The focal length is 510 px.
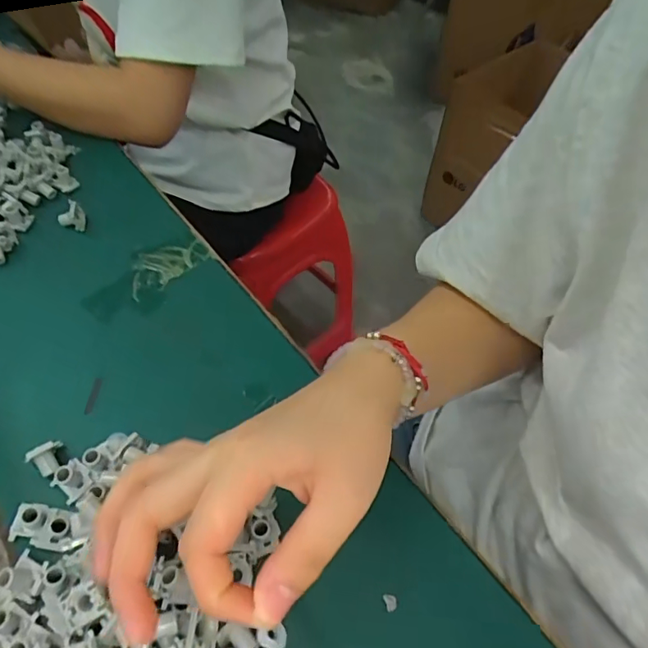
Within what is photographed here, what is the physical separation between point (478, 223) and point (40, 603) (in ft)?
1.01

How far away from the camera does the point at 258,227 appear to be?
88.3 cm

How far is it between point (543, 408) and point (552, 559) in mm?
103

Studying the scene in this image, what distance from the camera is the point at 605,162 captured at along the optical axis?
0.662ft

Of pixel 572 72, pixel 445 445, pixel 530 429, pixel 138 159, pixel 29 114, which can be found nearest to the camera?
pixel 572 72

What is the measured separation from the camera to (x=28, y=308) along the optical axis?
38.4 centimetres

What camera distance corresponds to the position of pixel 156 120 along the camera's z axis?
495mm

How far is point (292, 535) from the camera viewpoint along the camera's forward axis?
0.20 metres

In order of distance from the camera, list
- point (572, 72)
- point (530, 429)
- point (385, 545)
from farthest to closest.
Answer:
point (530, 429) > point (385, 545) > point (572, 72)

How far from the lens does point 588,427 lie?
0.24 metres

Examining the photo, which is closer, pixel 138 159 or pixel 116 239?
pixel 116 239

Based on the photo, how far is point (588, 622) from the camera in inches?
13.26

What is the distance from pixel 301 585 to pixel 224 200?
60.2 cm

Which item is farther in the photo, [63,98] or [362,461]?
[63,98]

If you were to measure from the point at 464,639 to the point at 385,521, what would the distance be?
0.229 ft

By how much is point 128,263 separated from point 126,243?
0.02 meters

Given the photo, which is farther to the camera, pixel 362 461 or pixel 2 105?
pixel 2 105

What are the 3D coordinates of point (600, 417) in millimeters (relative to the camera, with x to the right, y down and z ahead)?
(127, 43, 235)

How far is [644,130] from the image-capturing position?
18.7cm

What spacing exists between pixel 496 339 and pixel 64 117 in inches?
17.99

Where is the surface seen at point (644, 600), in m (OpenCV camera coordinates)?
(0.169, 0.146, 0.269)

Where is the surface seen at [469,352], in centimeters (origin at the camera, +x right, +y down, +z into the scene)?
(9.5, 1.8, 33.4)

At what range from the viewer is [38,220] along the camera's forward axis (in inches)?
17.07
